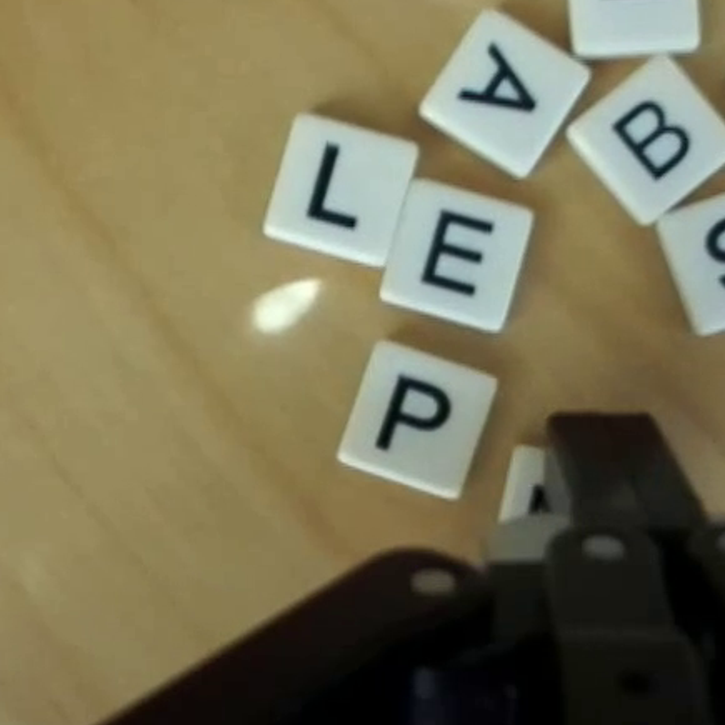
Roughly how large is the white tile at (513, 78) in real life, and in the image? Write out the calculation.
True size ≈ 1.9 cm
Endpoints: (470, 149), (539, 37)
Size in pixels = √((539 − 470)² + (149 − 37)²) = 132 px
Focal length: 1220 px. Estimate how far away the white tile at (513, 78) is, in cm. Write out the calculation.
Depth = focal length × true size / size in pixels = 1220 × 1.9 / 132 = 17.6 cm
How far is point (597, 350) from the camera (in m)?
0.181
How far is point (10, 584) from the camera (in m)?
0.178
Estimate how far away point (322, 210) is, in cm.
17.6
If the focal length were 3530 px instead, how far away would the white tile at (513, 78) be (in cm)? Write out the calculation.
Depth = focal length × true size / size in pixels = 3530 × 1.9 / 132 = 50.8 cm
